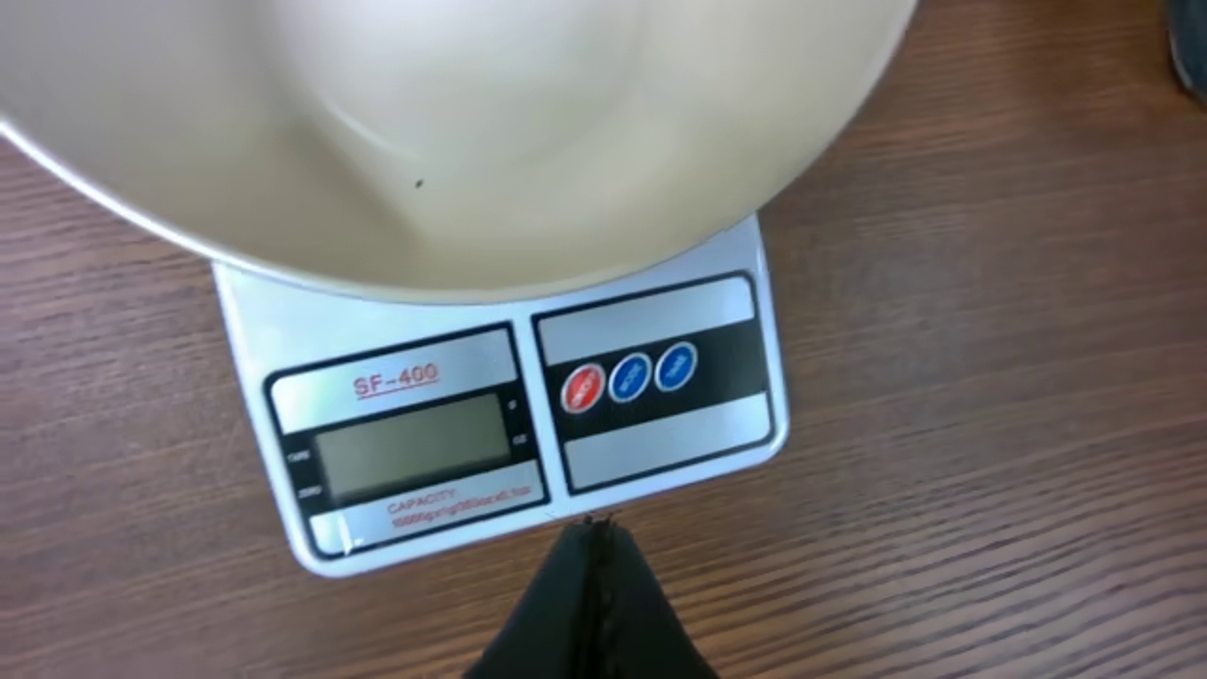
How wide is the display at <391, 451> from the gripper's point of view?
1.9 centimetres

longest dimension the display at <391, 451>
5.0 centimetres

The display at <391, 451> and the blue button at <676, 364>: distance?
8.5 centimetres

